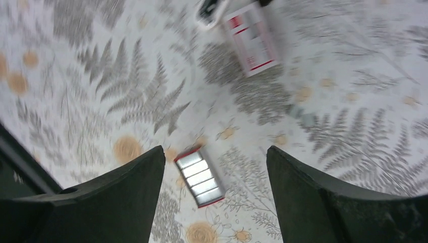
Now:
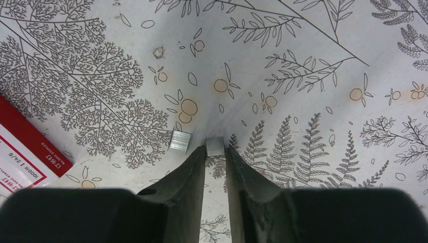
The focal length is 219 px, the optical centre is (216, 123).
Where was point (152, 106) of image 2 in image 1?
[282, 88]
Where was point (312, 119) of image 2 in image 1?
[377, 111]
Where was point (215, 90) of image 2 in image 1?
[320, 85]
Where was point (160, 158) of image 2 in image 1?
[278, 121]
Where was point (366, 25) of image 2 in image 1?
[414, 60]
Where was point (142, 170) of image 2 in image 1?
[264, 127]
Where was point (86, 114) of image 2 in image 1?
[245, 87]
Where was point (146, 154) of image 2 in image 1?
[270, 117]
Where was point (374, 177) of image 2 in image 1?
[421, 163]
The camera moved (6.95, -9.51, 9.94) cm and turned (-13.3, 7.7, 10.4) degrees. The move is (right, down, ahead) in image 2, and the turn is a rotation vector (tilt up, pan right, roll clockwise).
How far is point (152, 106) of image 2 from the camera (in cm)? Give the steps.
In image 1: (282, 88)
Lens distortion: small
Without the rotation = (282, 88) rotated by (13.3, -7.7, -10.4) degrees = (242, 25)
Parallax in x = 242 - 152 = 90 px
Pixels from centre = 242 - 216 = 26 px
Depth = (focal length * move right - pixels from centre * move ahead) / parallax = (219 * 6.95 - 26 * 9.94) / 90 = (1522.05 - 258.44) / 90 = 1263.61 / 90 = 14.0 cm
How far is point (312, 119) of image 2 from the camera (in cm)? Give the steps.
In image 1: (377, 111)
Lens distortion: small
Without the rotation = (377, 111) rotated by (13.3, -7.7, -10.4) degrees = (334, 36)
Parallax in y = 36 - 119 = -83 px
Pixels from centre = 36 - 123 = -87 px
Depth = (focal length * move down - pixels from centre * move ahead) / parallax = (219 * (-9.51) - (-87) * 9.94) / (-83) = (-2082.69 - (-864.78)) / (-83) = -1217.91 / (-83) = 14.7 cm
